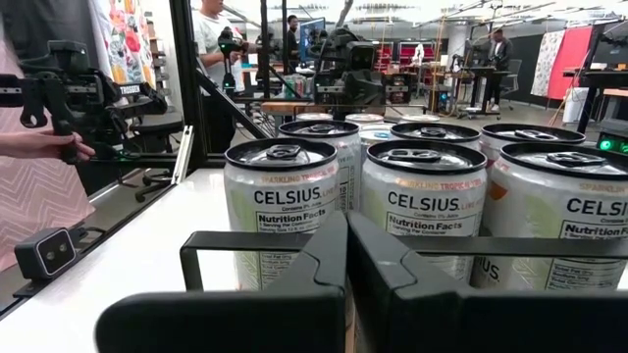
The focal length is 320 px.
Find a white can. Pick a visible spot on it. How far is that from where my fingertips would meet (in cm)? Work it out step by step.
Where the fingertips would meet: at (342, 231), depth ≈ 10.9 cm
White can: at (424, 176), depth ≈ 13.3 cm
Ahead = object depth - fingertip depth = 13.3 - 10.9 = 2.4 cm
Right of the fingertips ≈ 3.7 cm
Down from the fingertips ≈ -1.9 cm
Total distance = √(ahead² + right² + down²) = √(2.4² + 3.7² + (-1.9)²) = 4.8 cm
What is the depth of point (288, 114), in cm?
214.1
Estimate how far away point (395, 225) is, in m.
0.142
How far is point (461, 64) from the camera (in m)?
4.883
